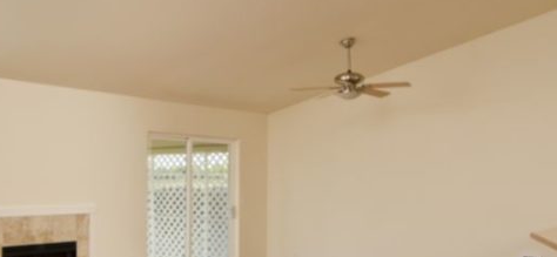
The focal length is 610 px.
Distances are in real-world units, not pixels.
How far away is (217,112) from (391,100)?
201cm

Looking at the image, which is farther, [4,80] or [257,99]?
[257,99]

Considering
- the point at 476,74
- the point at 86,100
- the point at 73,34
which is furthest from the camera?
the point at 476,74

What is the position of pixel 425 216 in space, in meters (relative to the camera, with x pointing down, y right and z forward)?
(0.99, 1.60, 7.04)

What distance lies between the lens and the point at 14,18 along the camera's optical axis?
4046mm

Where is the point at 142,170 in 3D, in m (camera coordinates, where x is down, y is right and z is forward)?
(0.45, -1.45, 6.40)

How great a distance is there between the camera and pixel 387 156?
24.0 feet

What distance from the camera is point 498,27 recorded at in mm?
6684

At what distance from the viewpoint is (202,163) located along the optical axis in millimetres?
7281

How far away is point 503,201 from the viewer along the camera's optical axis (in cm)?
666

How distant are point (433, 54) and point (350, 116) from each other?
116 centimetres

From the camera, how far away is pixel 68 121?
5649 millimetres

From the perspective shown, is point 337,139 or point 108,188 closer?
point 108,188

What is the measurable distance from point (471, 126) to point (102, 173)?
3901 millimetres

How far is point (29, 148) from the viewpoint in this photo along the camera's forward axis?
5.27m

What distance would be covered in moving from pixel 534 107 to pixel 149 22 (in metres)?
4.04

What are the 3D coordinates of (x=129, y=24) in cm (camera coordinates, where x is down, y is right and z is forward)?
(-78, -112, 457)

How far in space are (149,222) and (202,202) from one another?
2.75 ft

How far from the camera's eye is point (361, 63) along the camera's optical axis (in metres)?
6.80

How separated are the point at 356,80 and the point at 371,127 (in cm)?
207

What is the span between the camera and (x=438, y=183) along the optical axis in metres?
7.00

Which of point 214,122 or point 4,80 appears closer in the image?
point 4,80

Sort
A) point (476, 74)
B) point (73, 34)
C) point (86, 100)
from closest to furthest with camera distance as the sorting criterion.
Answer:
point (73, 34) → point (86, 100) → point (476, 74)
